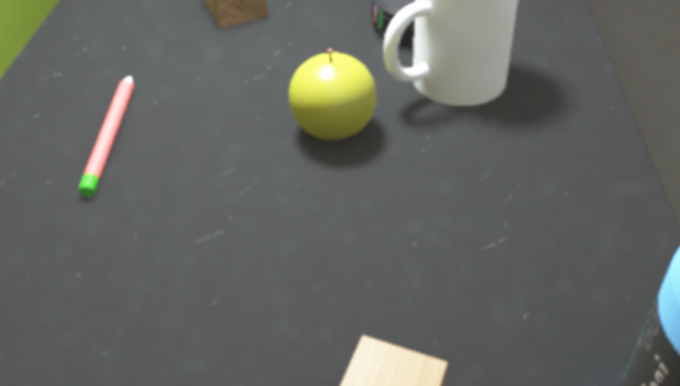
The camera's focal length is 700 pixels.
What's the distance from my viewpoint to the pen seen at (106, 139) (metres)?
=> 0.498 metres.
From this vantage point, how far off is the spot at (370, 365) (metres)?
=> 0.329 metres.
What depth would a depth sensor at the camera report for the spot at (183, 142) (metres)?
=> 0.508 metres.
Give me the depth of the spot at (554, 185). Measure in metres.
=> 0.463 metres.
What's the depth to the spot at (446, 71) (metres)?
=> 0.511 metres.
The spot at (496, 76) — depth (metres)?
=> 0.520 metres.
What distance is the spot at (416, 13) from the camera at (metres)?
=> 0.480 metres.
